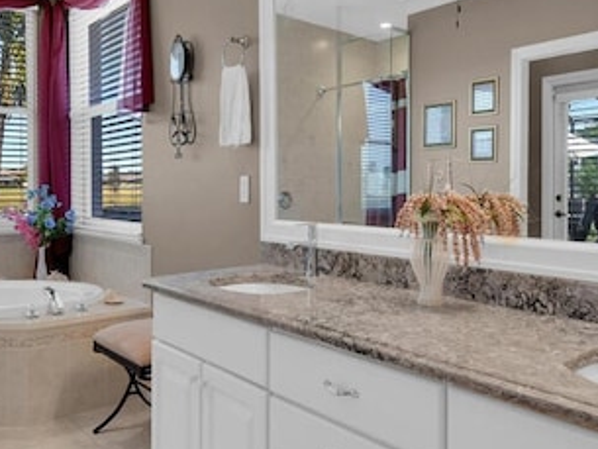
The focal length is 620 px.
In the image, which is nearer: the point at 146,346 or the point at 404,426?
the point at 404,426

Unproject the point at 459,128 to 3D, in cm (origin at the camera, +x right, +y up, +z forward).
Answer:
(46, 28, 172)

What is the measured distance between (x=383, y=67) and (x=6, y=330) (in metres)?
2.25

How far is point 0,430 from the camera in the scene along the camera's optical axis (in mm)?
3077

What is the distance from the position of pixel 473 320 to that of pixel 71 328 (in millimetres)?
2317

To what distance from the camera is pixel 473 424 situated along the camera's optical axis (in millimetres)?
1064

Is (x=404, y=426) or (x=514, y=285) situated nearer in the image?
(x=404, y=426)

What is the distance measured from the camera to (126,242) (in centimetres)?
370

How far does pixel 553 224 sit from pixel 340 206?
86cm

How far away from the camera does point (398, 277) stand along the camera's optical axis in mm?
1964

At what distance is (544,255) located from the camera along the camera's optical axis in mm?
1532

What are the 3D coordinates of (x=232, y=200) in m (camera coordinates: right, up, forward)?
(-0.29, 0.11, 2.79)

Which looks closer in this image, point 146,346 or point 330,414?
point 330,414

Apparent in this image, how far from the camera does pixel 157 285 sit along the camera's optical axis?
207cm

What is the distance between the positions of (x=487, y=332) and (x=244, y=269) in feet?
4.12

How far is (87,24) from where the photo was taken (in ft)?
13.9

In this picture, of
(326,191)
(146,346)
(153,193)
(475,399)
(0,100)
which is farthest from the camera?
(0,100)

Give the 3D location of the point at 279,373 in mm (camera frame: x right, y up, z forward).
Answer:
(-43, -366, 1552)

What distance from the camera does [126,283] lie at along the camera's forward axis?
376cm

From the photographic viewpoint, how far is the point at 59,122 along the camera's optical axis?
170 inches

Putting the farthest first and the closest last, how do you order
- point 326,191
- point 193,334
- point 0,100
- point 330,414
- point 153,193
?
point 0,100, point 153,193, point 326,191, point 193,334, point 330,414

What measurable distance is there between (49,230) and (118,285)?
0.72 meters

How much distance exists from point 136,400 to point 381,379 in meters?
2.45
